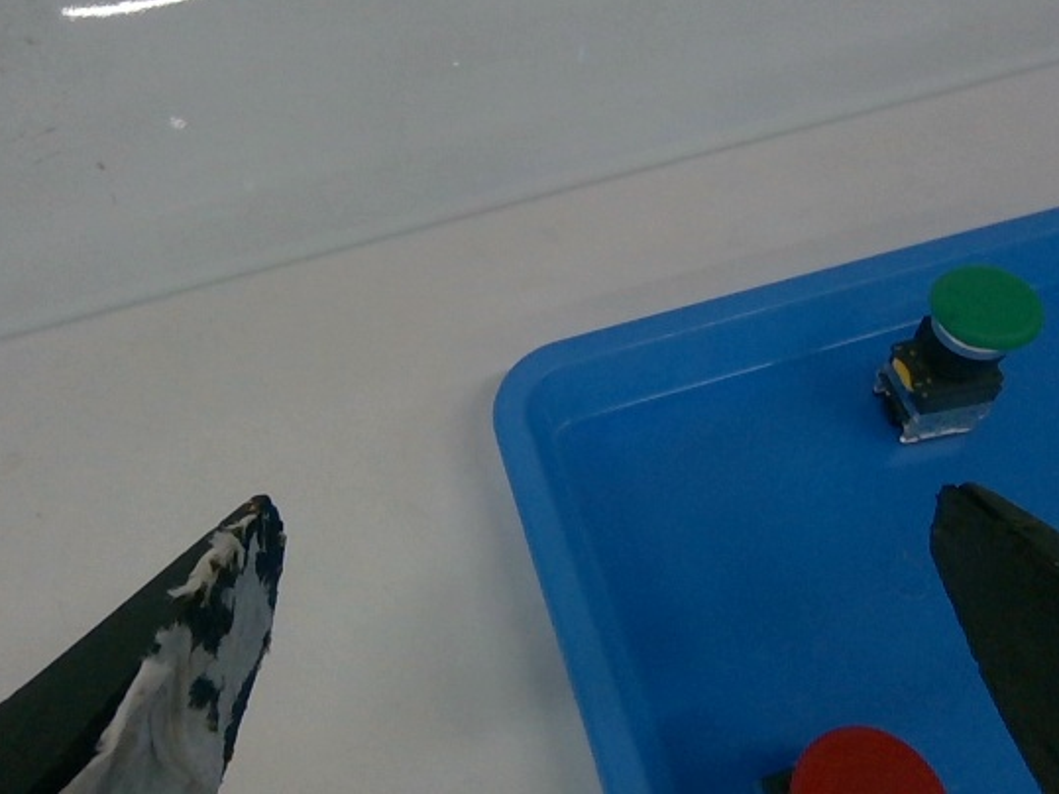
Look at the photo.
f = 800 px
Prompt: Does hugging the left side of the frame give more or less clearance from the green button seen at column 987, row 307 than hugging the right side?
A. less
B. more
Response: B. more

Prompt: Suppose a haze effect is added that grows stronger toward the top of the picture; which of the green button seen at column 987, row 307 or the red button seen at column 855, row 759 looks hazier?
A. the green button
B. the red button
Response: A. the green button

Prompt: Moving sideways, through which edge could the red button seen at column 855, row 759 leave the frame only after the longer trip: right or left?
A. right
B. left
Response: B. left

